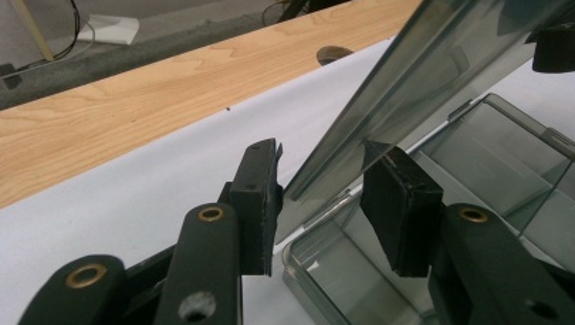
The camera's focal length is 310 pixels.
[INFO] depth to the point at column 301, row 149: 220 mm
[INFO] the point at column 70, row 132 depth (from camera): 225 mm
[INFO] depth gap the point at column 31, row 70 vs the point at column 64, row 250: 1035 mm
